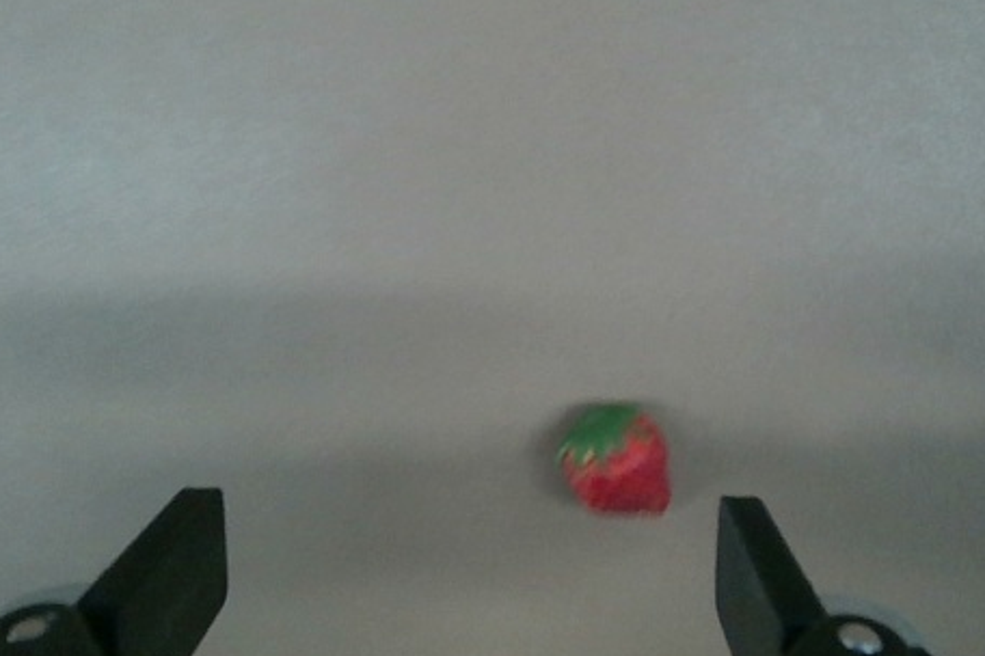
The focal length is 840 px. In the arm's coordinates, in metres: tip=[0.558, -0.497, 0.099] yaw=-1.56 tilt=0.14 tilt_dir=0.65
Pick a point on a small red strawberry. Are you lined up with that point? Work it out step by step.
Small red strawberry: pixel (612, 456)
Spot straight below the gripper: (520, 432)
Error right in the image ≈ 0.028 m
Error up in the image ≈ -0.001 m
Image right, in the arm's axes = (cos(yaw), sin(yaw)) = (cos(-1.56), sin(-1.56)) = (0.011, -1.000)
Image up, in the arm's axes = (-sin(yaw), cos(yaw)) = (1.000, 0.011)
Move = error right × image right + error up × image up = 0.028 × (0.011, -1.000) + (-0.001) × (1.000, 0.011) = (-0.001, -0.028) m
Goal = tip + move = (0.558, -0.497) + (-0.001, -0.028) = (0.557, -0.525) m
Distance to move = √((-0.001)² + (-0.028)²) = 0.028 m
Lined up (within 0.02 m)? 0.028 ≥ 0.02, so no
